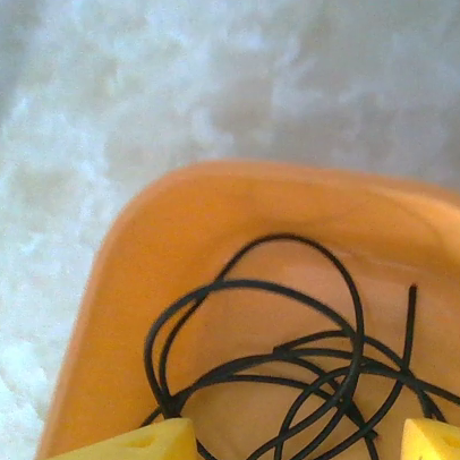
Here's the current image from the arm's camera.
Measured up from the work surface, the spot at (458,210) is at 6.6 cm.
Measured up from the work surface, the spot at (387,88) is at 0.0 cm.
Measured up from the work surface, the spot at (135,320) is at 4.3 cm.
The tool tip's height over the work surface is 10.7 cm.
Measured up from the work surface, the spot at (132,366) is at 3.7 cm.
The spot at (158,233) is 5.2 cm above the work surface.
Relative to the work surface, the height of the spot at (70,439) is 5.8 cm.
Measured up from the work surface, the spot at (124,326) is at 4.8 cm.
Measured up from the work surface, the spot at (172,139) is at 0.0 cm.
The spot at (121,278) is 5.7 cm above the work surface.
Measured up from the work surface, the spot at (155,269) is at 4.3 cm.
